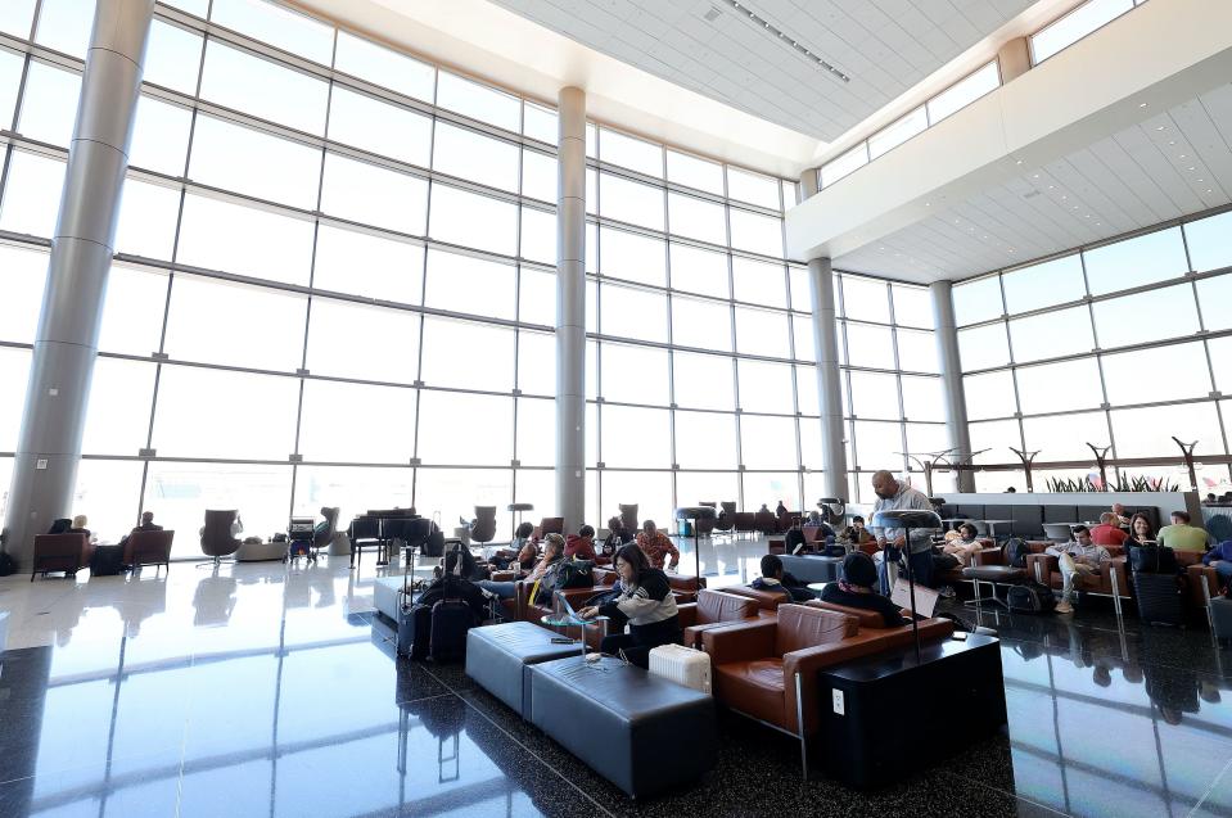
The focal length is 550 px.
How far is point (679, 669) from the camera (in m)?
2.951
